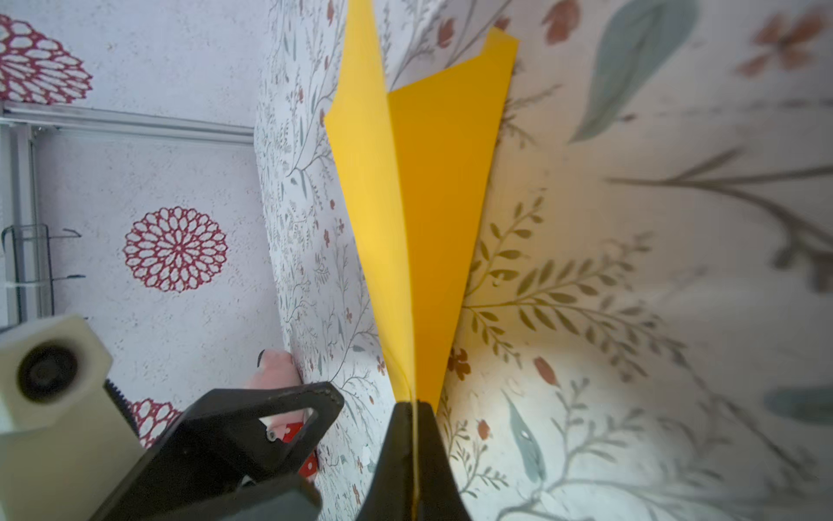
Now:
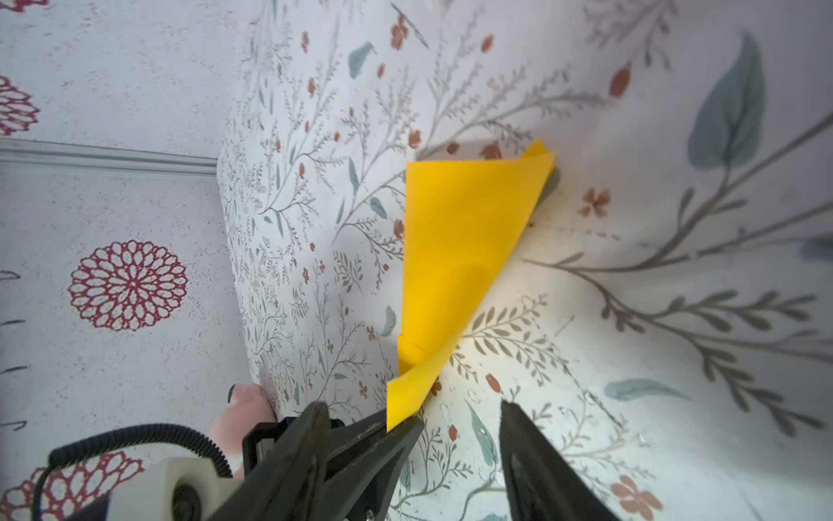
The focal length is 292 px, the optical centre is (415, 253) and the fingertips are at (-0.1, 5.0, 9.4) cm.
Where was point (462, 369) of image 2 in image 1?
[500, 348]
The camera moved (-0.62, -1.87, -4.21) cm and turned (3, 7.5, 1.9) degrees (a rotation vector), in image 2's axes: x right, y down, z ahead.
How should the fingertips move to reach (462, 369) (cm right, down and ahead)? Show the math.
Match in image 1: (500, 348)
Lens distortion: small
With the camera's turn undone = (500, 348) rotated by (-3, -7.5, -1.9) degrees = (464, 360)
Parallax in y = 360 − 369 = -9 px, too small to triangulate
Depth ≈ 16.3 cm
Right of the camera ≈ 2.7 cm
Down from the camera ≈ 6.1 cm
Offset = (right, down, depth) − fingertips = (2.7, 6.1, 16.3) − (-0.1, 5.0, 9.4) = (2.8, 1.1, 6.9) cm
Is that point where the fingertips would close? no
